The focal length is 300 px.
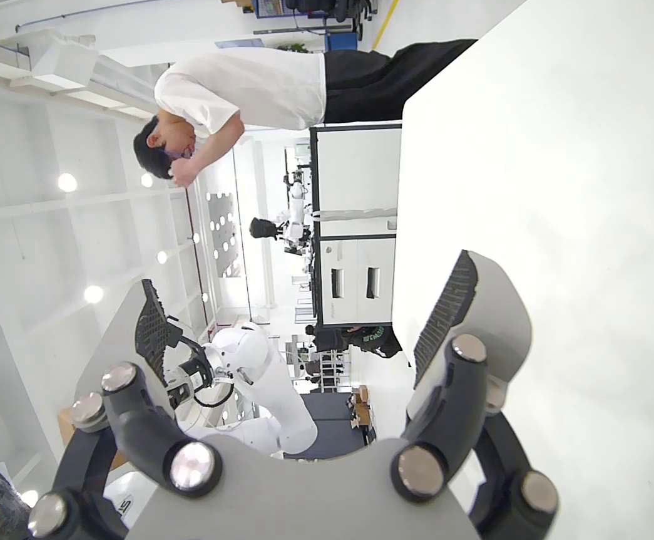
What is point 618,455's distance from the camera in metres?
0.205

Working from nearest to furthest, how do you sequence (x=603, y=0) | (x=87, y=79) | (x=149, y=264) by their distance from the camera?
(x=603, y=0) < (x=87, y=79) < (x=149, y=264)

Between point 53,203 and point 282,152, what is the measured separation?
4850 millimetres

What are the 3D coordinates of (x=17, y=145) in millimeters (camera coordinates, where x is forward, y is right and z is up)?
(5054, -5874, 2369)

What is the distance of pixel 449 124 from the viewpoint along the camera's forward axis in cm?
47.3

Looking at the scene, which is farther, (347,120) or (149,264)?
(149,264)

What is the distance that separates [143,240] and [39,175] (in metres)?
2.278

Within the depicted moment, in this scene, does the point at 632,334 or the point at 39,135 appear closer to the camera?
the point at 632,334

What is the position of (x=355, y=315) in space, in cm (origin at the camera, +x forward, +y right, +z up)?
(117.8, 9.9, -18.3)

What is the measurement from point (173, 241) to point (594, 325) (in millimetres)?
8450

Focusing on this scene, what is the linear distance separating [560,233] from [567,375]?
0.124 m

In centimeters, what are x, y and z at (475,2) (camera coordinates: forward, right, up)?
(146.9, 76.8, 137.8)

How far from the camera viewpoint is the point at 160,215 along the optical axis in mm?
7232

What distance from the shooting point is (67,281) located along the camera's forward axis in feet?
19.430

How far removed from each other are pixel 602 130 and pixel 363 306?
0.982m

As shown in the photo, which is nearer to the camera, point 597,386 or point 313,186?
point 597,386

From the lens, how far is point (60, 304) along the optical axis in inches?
228.66

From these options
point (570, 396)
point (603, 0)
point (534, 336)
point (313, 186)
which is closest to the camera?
point (603, 0)

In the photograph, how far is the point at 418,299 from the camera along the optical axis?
64.5 cm

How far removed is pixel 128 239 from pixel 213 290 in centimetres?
233.3

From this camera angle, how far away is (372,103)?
1.016 m

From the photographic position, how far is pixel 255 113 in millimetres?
1020

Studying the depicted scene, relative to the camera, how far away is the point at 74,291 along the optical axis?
6.050 meters
